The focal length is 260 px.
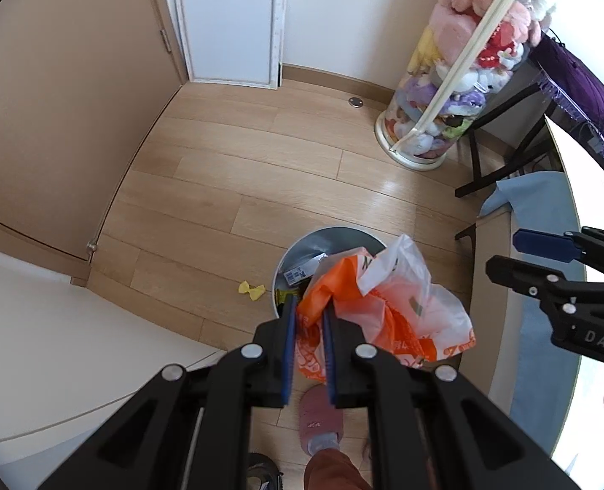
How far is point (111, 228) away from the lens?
67.6 cm

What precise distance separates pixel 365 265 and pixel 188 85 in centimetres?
111.4

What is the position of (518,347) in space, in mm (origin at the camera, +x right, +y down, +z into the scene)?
(404, 198, 329)

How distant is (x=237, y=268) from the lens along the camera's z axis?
0.674m

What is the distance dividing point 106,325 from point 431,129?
964 millimetres

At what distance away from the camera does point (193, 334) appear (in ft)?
2.033

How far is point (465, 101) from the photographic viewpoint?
0.487 metres

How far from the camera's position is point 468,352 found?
497 mm

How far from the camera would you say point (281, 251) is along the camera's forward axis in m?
0.693

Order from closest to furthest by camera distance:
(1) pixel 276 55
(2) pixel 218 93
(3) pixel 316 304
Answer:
1. (3) pixel 316 304
2. (1) pixel 276 55
3. (2) pixel 218 93

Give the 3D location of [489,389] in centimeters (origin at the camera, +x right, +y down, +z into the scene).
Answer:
(38.6, 30.6, 36.9)

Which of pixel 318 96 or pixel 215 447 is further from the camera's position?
pixel 318 96

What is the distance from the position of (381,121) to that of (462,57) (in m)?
0.429

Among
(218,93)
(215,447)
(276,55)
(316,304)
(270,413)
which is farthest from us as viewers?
(218,93)

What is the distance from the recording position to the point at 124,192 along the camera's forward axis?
710 millimetres

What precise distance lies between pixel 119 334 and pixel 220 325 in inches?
10.96

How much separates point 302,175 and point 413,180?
1.206 feet

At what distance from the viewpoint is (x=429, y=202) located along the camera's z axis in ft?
2.505

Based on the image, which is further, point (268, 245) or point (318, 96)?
point (318, 96)

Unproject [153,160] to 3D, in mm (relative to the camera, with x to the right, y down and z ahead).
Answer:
(-509, -284, 744)

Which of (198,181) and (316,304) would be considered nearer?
(316,304)

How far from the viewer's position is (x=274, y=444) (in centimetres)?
54.9

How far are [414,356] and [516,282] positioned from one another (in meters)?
0.071
